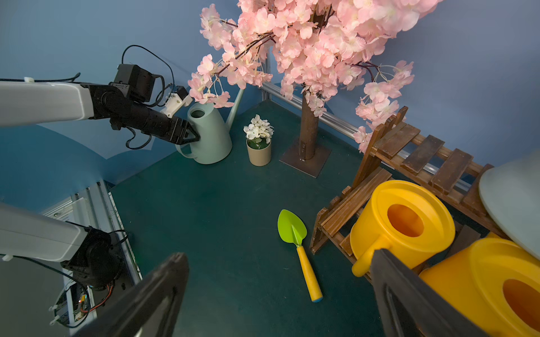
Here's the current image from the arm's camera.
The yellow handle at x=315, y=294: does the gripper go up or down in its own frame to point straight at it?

Down

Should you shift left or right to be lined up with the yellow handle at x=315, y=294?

Right

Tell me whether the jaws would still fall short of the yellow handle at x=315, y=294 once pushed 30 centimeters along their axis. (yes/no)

No

